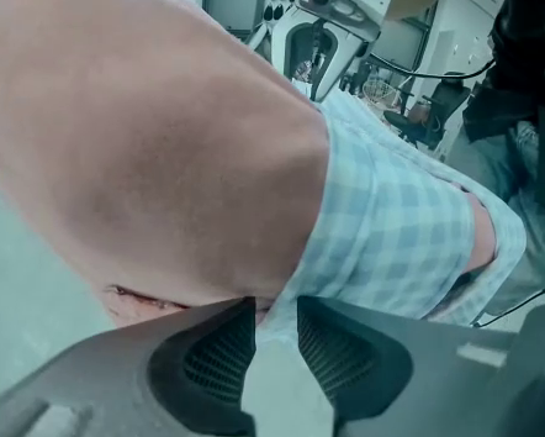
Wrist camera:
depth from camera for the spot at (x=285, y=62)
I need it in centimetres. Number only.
17.4
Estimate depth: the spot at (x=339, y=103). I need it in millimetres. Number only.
421
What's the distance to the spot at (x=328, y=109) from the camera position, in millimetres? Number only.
377
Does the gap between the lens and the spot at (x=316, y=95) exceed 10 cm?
Yes.
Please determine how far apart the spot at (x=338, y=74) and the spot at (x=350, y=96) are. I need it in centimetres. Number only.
40.5
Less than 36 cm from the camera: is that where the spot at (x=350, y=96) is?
No.
